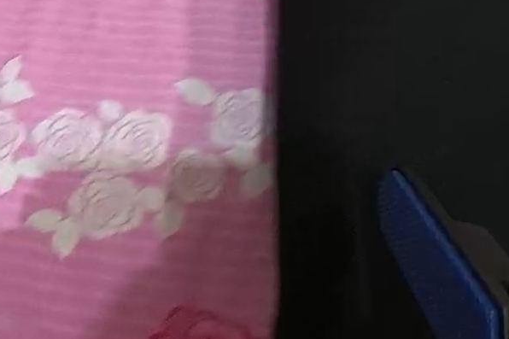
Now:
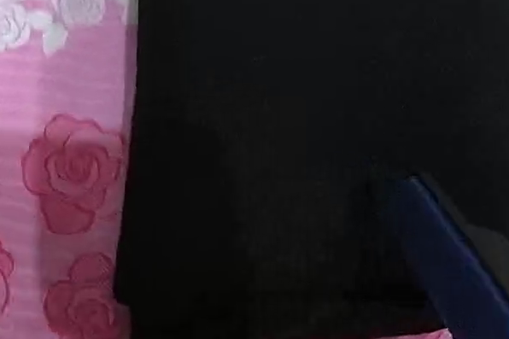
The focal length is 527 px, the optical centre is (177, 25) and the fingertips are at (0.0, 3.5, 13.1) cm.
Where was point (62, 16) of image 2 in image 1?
[176, 192]
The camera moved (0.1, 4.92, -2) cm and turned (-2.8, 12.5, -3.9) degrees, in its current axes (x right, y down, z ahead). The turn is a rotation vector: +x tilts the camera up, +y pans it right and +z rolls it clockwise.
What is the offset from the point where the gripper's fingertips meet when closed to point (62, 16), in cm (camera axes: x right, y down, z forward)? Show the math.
Match in image 1: (176, 192)
Lens distortion: small
With the camera's turn undone = (176, 192) rotated by (2.8, -12.5, 3.9) degrees = (49, 164)
Parallax in y = 164 - 16 = 148 px
Pixels from centre = 164 - 25 = 139 px
Depth = (focal length * move down - pixels from centre * move ahead) / parallax = (527 * 4.92 - 139 * (-2)) / 148 = (2592.84 - (-278)) / 148 = 2870.84 / 148 = 19.4 cm
Right of the camera = (x - centre x) * depth / focal length = (62 - 177) * 19.4 / 527 = -4.2 cm
Down from the camera = (y - centre y) * depth / focal length = (16 - 25) * 19.4 / 527 = -0.3 cm
From the fingertips = (right, down, depth) - fingertips = (-4.2, -0.3, 19.4) - (0.0, 3.5, 13.1) = (-4.2, -3.8, 6.3) cm
Between the fingers? no
